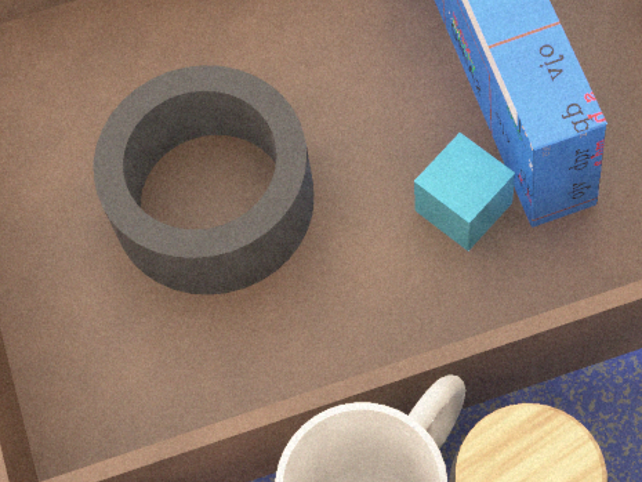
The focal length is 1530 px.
Report the depth value at the box @ [501, 24]. 71.5 cm
what is distance between the spot at [517, 120] and the box @ [501, 24] 4.8 cm
Quick check: how far is the spot at [352, 264] from the spot at [576, 37]? 17.5 cm
Between the spot at [376, 450] and the spot at [576, 37], which is nearer the lens? The spot at [376, 450]
Range to the spot at [398, 211]? 78.0 cm
What depth does the camera see the spot at [37, 466] at? 74.0 cm
How much is the distance from the spot at [508, 307] to the spot at [37, 466]? 24.2 cm
I'd like the distance from the camera to the spot at [517, 120]. 70.4 cm
